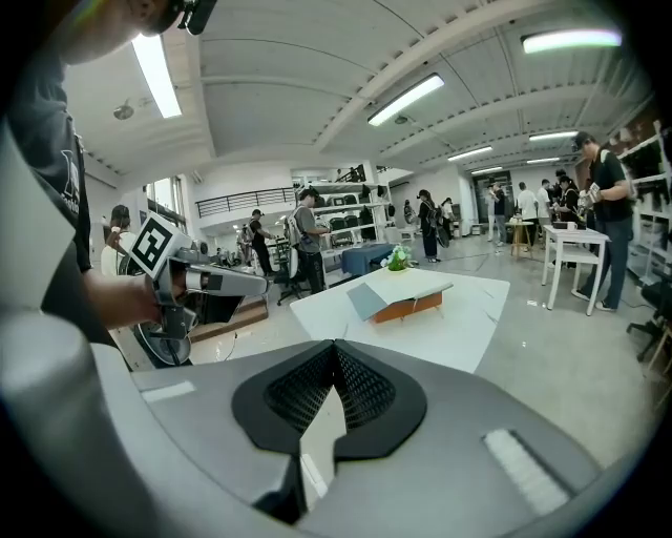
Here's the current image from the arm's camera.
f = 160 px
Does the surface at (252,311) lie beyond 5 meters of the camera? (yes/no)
no
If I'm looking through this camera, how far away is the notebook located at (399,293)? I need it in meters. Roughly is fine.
~0.4 meters
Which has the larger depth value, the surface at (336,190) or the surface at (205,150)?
the surface at (336,190)
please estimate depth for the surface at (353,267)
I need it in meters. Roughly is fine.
~2.6 meters
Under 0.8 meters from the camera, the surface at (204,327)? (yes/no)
no
